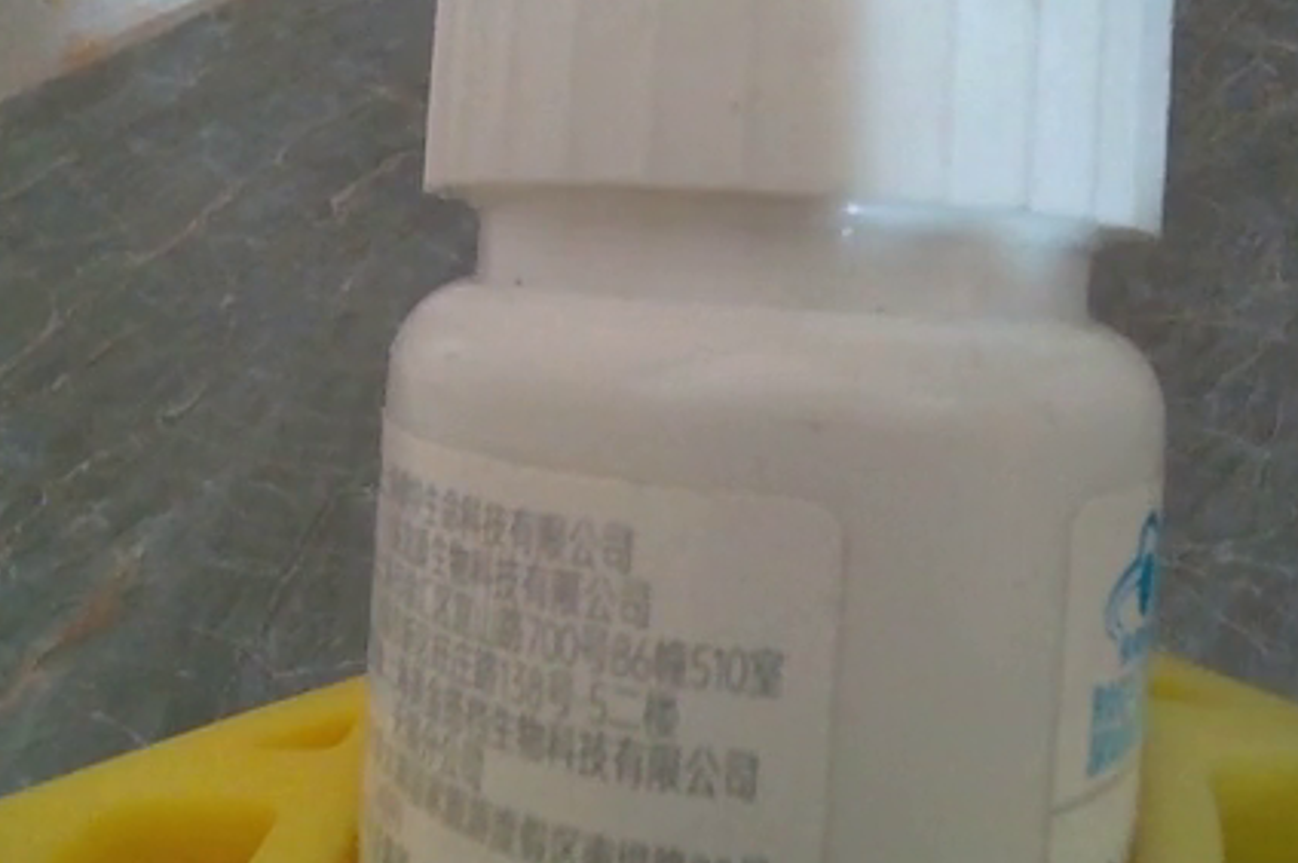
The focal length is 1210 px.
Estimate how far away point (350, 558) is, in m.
0.314
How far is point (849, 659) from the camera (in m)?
0.051
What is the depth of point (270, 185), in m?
0.424
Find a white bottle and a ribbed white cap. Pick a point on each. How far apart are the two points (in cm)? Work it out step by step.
White bottle: pixel (769, 527), depth ≈ 5.1 cm
Ribbed white cap: pixel (733, 16), depth ≈ 5.3 cm
Difference in the image plane ≈ 2.2 cm
Depth difference = 5.3 − 5.1 = 0.2 cm
Straight-line distance = √(difference in the image plane² + depth difference²) = √(2.2² + 0.2²) = 2.2 cm
